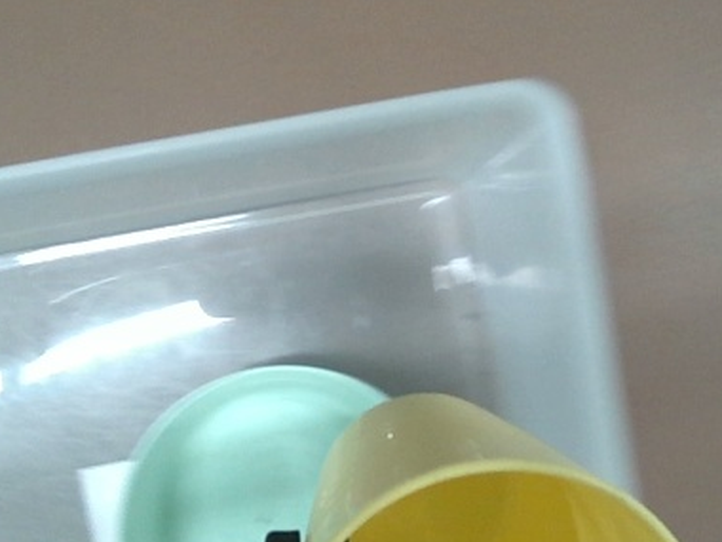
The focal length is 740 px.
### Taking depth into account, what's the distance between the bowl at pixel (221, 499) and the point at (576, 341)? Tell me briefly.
Around 0.165 m, point to point.

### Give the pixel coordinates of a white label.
(97, 504)

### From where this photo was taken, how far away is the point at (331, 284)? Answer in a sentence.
The depth is 0.313 m.

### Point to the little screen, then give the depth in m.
I can't see the little screen here.

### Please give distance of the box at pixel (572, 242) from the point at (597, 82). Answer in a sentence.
I get 0.134 m.

